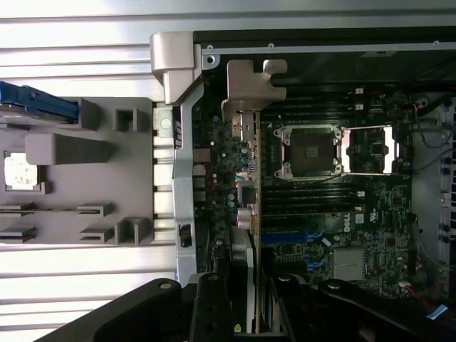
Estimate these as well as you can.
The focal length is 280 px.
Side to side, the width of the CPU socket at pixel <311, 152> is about 82 mm.
